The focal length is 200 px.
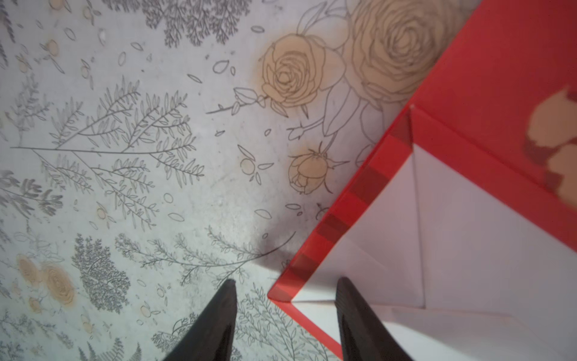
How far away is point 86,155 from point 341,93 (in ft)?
0.463

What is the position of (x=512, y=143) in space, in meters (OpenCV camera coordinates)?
(0.075, -0.010, 0.066)

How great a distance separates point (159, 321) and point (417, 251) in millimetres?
169

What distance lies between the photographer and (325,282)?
0.314 feet

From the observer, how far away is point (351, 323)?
3.00 inches

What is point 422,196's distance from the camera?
0.250 feet

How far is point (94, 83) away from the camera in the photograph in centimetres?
10.1

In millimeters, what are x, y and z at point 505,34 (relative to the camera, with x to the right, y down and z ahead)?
(67, -40, 61)

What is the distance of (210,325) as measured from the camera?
0.068 meters

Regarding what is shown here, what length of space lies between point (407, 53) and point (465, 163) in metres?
0.041

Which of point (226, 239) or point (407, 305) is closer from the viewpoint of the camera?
point (407, 305)

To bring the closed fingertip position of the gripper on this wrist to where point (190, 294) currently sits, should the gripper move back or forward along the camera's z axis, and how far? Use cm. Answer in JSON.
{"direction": "forward", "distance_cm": 3.3}

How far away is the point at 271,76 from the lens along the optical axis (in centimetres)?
8.1

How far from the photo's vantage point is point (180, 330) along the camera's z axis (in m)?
0.140

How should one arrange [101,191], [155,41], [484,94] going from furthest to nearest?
[101,191]
[155,41]
[484,94]

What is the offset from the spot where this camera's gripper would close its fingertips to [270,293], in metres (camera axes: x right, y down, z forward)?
(-0.008, 0.006, 0.011)

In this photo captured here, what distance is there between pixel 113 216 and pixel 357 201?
14.2 cm

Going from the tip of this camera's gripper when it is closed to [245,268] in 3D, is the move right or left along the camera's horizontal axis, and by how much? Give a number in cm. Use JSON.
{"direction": "left", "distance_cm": 2.2}

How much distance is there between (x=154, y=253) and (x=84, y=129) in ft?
0.247

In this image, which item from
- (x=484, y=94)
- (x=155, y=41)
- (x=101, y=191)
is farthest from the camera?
(x=101, y=191)

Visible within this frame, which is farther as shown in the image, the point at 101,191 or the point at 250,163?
the point at 101,191

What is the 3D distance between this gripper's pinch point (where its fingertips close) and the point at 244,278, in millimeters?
30

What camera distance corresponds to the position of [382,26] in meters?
0.069

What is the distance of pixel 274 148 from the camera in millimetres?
89

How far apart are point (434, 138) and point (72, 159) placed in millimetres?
184

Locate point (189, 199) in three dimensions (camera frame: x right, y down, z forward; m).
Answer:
(-0.051, 0.011, 0.107)
